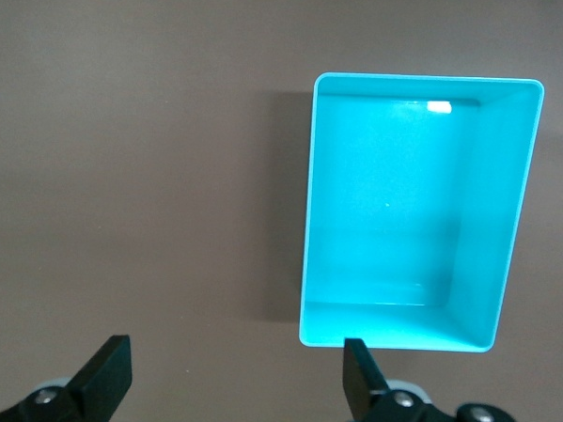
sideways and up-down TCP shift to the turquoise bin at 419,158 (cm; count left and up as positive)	[-22, +10]
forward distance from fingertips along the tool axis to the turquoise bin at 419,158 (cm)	34
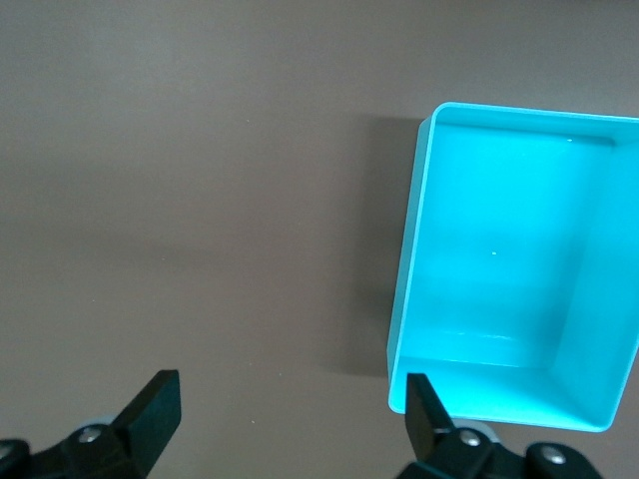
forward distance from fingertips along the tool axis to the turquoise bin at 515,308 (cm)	31
